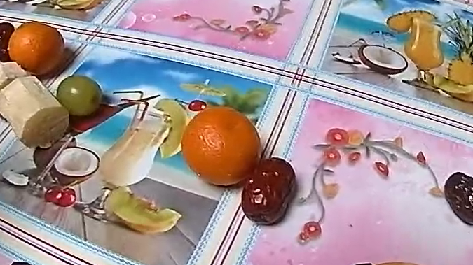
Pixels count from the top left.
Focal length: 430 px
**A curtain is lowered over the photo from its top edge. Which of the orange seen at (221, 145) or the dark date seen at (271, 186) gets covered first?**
the orange

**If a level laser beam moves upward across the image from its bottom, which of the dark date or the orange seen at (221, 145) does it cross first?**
the dark date

